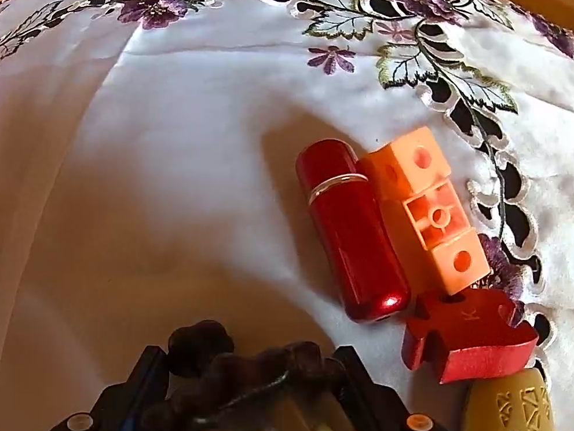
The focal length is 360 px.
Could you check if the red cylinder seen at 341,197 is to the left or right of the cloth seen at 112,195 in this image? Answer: Right.
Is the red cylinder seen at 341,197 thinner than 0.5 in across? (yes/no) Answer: No.
